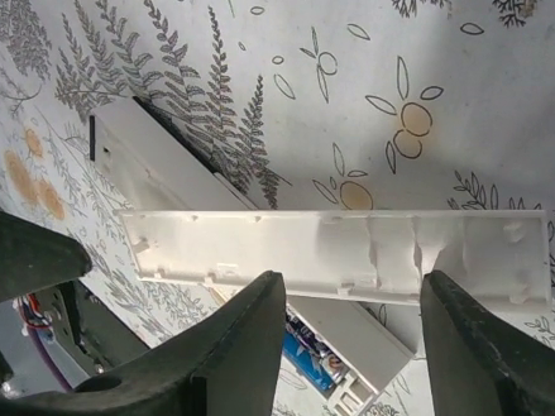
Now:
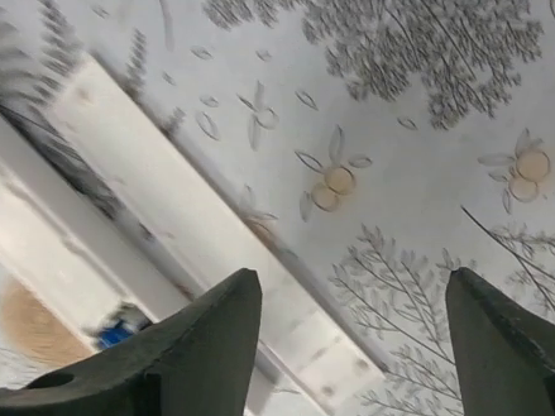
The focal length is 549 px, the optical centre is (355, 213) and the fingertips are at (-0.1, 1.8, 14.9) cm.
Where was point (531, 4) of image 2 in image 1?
out of view
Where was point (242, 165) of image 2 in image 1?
[323, 121]
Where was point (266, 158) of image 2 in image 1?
[341, 109]
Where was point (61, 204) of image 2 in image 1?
[198, 188]
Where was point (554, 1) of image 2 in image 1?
out of view
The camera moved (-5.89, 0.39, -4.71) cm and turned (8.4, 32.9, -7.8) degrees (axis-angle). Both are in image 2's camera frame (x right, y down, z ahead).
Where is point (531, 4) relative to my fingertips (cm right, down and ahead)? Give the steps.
Same point in image 1: out of view, so can't triangulate
Estimated depth ≈ 15.7 cm
Right of the camera = (x − centre x) × depth ÷ focal length = (531 − 355) × 15.7 ÷ 549 = 5.0 cm
Down from the camera = (y − centre y) × depth ÷ focal length = (4 − 213) × 15.7 ÷ 549 = -6.0 cm
Offset = (right, down, depth) − fingertips = (5.0, -6.0, 15.7) − (-0.1, 1.8, 14.9) = (5.1, -7.8, 0.8) cm
If I closed now, would that point be between the fingertips? no
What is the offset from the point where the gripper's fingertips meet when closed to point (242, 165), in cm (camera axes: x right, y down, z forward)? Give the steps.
Same point in image 1: (323, 121)
Lens distortion: small
Corrected for the turn = (323, 121) rotated by (-8.4, -32.9, 7.8) degrees = (-31, 164)
Disparity in x = -31 − 242 = -273 px
Pixels from centre = -31 − 355 = -386 px
Depth = (focal length × move right − pixels from centre × move ahead) ÷ disparity = (549 × (-5.89) − (-386) × (-4.71)) ÷ (-273) = (-3233.61 − 1818.06) ÷ (-273) = -5051.67 ÷ (-273) = 18.5 cm
Right of the camera = (x − centre x) × depth ÷ focal length = (242 − 355) × 18.5 ÷ 549 = -3.8 cm
Down from the camera = (y − centre y) × depth ÷ focal length = (165 − 213) × 18.5 ÷ 549 = -1.6 cm
Offset = (right, down, depth) − fingertips = (-3.8, -1.6, 18.5) − (-0.1, 1.8, 14.9) = (-3.7, -3.4, 3.6) cm
If I closed now, would that point be between the fingertips? no
